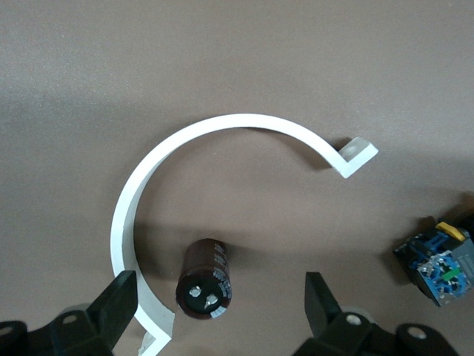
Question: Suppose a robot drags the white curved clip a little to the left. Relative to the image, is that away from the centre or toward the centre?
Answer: away from the centre

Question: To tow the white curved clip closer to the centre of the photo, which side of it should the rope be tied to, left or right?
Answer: right

